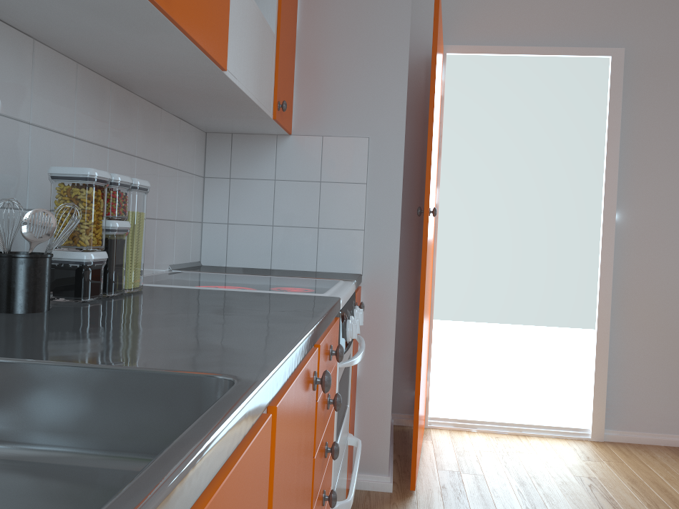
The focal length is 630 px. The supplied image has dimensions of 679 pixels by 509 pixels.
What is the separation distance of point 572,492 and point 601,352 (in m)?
0.94

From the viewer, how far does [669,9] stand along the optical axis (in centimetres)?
329

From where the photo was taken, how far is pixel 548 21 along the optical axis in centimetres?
335

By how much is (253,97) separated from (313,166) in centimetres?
67

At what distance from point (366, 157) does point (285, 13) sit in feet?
2.06

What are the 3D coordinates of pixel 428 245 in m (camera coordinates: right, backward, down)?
(0.36, -2.60, -0.04)

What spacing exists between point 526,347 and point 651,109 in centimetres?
1021

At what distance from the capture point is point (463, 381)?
375 inches

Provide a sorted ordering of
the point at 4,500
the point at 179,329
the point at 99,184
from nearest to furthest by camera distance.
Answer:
the point at 4,500 → the point at 179,329 → the point at 99,184

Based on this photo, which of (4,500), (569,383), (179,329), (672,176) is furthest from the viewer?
(569,383)

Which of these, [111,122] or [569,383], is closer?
[111,122]

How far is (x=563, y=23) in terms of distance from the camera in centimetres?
334

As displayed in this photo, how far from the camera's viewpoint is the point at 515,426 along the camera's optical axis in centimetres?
341

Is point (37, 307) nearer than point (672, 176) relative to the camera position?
Yes

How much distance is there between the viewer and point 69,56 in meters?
1.49

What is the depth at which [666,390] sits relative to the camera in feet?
11.0

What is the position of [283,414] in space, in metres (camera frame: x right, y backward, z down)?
(-0.07, -0.79, 0.20)

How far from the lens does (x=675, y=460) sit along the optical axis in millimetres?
3115

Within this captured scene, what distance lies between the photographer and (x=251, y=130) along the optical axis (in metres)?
2.49

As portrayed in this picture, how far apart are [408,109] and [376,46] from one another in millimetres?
931

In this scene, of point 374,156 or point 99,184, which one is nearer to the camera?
point 99,184

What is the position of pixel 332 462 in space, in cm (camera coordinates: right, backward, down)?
(-2, -157, 51)

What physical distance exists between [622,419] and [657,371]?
31cm
